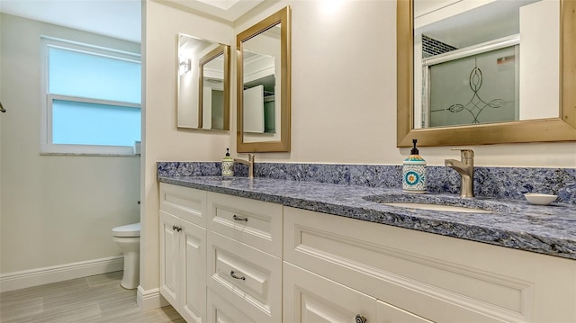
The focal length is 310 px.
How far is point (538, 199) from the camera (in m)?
0.905
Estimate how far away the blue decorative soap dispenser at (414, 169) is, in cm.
120.0
